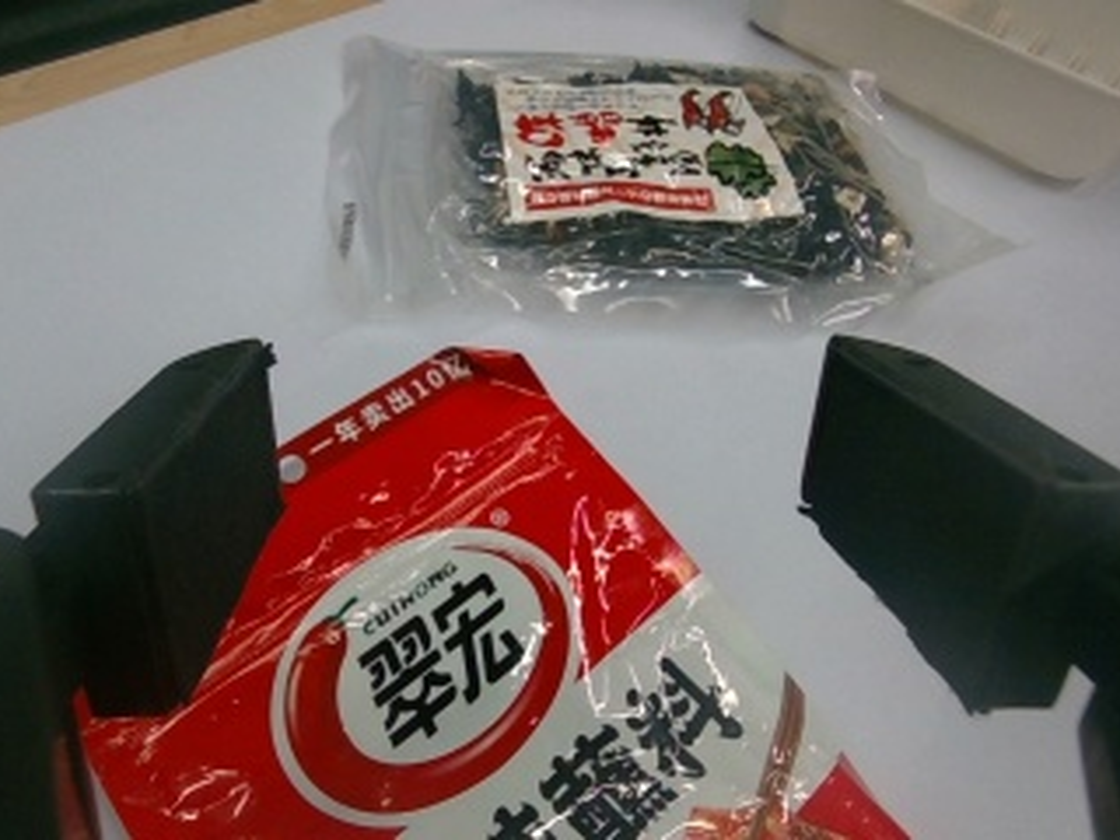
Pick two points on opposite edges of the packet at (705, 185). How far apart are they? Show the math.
Real size ≈ 27.0 cm
Opposite edges: (329, 173), (924, 192)
Apparent size = sqrt((924 - 329)^2 + (192 - 173)^2) = 595 px
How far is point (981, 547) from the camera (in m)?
0.08
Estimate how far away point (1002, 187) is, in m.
0.38
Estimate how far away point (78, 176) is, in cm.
32.1
